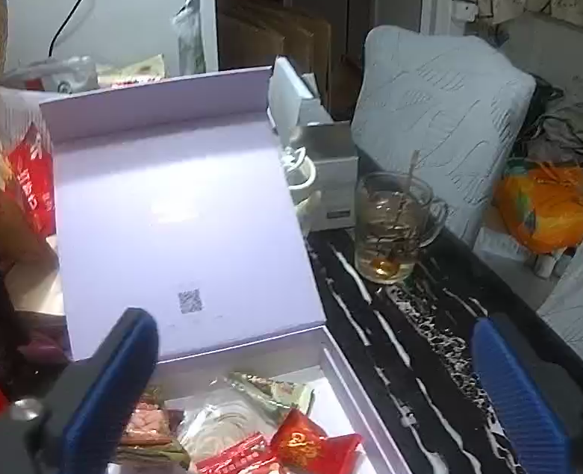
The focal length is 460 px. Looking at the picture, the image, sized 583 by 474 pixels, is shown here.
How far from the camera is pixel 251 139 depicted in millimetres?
439

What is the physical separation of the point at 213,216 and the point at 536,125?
1918mm

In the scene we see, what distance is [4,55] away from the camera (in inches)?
24.02

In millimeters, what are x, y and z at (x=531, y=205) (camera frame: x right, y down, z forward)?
(797, -90, 1378)

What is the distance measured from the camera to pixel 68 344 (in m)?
0.405

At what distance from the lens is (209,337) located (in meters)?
0.375

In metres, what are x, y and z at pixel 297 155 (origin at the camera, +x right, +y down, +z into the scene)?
(0.006, -0.086, 0.479)

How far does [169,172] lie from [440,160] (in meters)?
0.514

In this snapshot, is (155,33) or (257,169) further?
(155,33)

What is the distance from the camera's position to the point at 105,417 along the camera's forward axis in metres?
0.085

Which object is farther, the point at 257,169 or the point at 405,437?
the point at 257,169

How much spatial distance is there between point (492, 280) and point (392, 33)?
1.953ft

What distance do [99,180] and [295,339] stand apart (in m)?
0.229

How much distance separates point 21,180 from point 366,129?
0.686m

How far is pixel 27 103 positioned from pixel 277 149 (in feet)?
1.035

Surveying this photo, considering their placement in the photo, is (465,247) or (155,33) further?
(155,33)

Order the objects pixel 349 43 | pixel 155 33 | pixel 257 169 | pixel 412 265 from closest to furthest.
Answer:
1. pixel 257 169
2. pixel 412 265
3. pixel 155 33
4. pixel 349 43

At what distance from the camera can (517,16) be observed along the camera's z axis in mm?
1881

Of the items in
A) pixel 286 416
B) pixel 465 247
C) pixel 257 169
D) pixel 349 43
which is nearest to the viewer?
pixel 286 416

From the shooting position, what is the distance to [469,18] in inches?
69.65

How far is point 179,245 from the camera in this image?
39.4 cm

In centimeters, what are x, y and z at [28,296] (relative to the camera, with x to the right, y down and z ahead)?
(-25.6, 6.4, 39.3)

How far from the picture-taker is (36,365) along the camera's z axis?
0.412 metres
